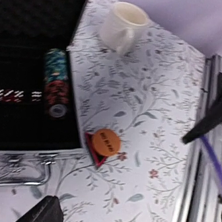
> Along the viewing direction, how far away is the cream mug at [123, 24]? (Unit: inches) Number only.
18
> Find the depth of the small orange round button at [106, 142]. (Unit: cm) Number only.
36
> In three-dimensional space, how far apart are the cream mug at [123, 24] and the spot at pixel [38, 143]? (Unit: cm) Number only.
30
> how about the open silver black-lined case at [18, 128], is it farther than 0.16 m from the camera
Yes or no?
Yes.
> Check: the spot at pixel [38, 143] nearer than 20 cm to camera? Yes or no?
No.
